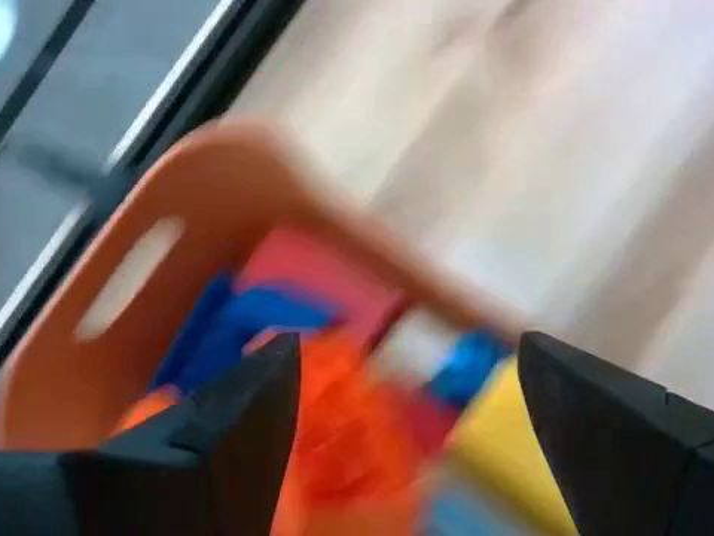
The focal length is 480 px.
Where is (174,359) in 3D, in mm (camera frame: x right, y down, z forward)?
(-77, 39, 203)

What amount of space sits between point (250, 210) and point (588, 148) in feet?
0.475

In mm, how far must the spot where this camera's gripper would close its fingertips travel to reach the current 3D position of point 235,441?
51

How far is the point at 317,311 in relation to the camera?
0.588 ft

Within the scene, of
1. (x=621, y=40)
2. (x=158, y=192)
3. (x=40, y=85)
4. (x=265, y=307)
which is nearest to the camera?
(x=158, y=192)

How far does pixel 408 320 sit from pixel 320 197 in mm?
68

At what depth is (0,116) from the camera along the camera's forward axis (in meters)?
1.427

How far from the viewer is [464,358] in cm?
19.7

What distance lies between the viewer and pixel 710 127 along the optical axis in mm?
195

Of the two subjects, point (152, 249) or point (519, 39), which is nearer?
point (152, 249)

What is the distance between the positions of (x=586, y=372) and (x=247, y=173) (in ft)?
0.430

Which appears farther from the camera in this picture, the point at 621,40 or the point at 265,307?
the point at 621,40

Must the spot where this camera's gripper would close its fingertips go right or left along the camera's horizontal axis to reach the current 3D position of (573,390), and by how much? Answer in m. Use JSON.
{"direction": "right", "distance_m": 0.026}

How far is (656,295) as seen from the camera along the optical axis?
0.189 m

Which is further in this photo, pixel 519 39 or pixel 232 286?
pixel 519 39

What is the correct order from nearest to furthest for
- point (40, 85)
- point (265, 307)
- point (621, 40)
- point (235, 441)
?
point (235, 441), point (265, 307), point (621, 40), point (40, 85)

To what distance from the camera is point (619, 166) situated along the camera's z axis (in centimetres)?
20.1

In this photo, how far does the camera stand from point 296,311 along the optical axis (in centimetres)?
18.0

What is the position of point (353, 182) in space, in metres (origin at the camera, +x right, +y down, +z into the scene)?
(-0.002, -0.040, 0.228)

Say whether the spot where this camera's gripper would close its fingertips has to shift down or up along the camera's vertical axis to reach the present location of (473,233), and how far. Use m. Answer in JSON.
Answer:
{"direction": "up", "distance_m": 0.035}

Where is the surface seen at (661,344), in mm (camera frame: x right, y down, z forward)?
(119, 30, 185)

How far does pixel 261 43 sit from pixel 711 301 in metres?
0.236

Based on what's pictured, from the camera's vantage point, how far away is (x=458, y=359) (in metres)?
0.197

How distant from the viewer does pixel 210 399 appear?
73 millimetres

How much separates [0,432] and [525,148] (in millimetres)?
226

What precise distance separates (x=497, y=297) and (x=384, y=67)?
4.85 inches

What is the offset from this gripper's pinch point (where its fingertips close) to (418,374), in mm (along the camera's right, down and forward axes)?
(15, 25, 96)
